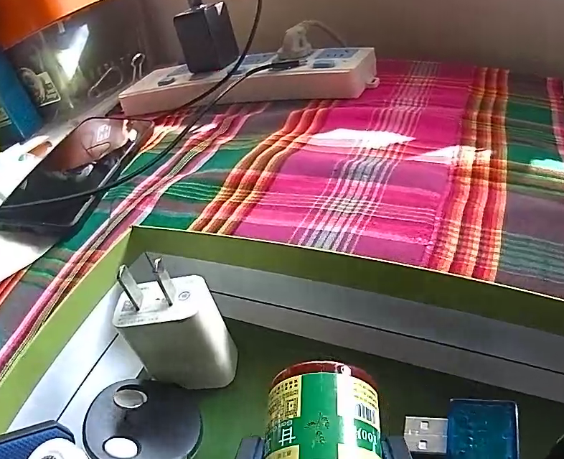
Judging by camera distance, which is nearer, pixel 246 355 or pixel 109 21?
pixel 246 355

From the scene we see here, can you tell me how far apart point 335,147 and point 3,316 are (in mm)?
233

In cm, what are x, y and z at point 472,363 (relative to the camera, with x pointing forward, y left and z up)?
(13.5, -6.5, -4.3)

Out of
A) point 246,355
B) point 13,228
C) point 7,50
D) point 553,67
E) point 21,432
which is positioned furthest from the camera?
point 7,50

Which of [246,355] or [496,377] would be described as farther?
[246,355]

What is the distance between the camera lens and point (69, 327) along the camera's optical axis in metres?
0.165

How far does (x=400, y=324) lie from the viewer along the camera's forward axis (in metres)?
0.146

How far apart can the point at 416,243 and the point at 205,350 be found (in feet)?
0.355

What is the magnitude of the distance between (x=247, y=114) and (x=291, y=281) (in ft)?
0.755

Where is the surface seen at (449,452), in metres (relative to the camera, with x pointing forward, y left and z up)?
(0.104, -0.046, -0.060)

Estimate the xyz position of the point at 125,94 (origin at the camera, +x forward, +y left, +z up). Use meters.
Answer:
(0.439, 0.166, 0.151)

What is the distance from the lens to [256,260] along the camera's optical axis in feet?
0.551

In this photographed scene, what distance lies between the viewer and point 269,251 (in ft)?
0.531

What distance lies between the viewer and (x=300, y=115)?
1.094 feet

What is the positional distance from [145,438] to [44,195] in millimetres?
231

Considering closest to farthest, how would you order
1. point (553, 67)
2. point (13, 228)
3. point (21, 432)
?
point (21, 432), point (13, 228), point (553, 67)

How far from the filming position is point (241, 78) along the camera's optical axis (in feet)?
1.221

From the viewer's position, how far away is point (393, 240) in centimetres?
20.1

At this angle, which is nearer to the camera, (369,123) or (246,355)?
(246,355)

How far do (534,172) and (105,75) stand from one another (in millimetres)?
543

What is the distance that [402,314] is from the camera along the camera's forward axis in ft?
0.472

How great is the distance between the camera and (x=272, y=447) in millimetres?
98
